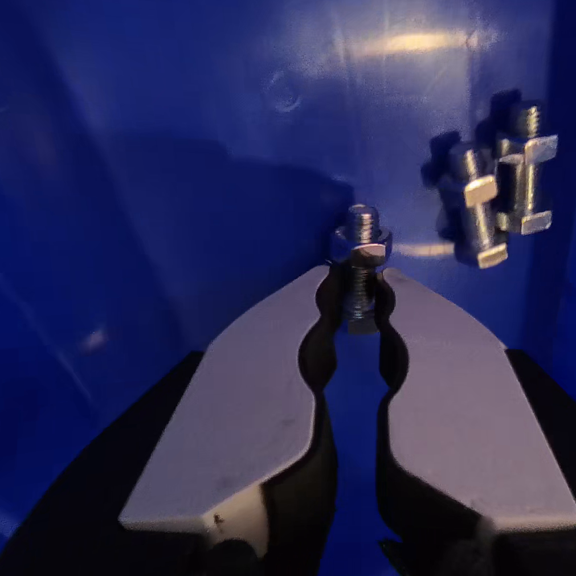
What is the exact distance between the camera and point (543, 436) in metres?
0.069

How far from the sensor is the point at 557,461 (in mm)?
65

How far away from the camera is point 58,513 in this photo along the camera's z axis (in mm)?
70

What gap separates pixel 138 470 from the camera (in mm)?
74

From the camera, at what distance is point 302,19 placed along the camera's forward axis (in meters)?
0.114

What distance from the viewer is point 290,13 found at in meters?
0.113

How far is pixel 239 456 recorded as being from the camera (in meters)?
0.074

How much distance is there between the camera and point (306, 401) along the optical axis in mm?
82

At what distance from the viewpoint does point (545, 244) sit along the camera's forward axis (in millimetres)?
154
